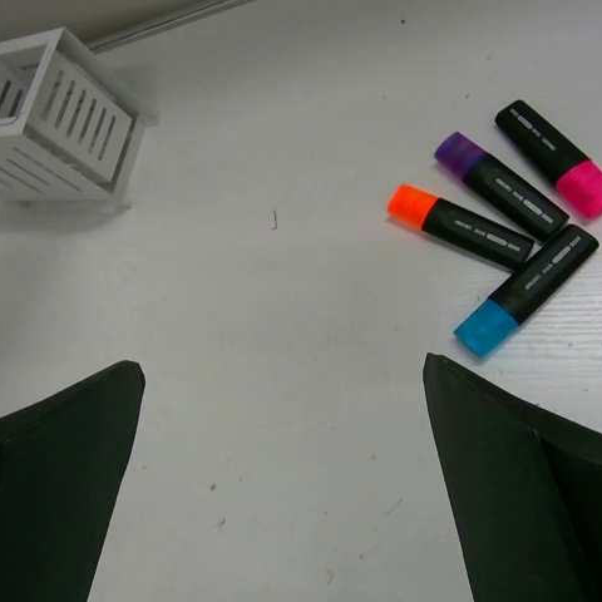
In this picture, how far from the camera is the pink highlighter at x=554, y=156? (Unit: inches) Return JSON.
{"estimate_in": 13.1}

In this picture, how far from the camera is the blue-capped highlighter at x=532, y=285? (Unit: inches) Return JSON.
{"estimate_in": 12.4}

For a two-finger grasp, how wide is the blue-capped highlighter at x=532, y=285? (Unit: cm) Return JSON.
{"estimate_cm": 2.6}

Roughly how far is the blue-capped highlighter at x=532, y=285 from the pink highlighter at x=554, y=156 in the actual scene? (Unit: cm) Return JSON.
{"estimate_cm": 9.3}

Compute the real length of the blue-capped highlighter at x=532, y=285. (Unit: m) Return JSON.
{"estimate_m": 0.104}

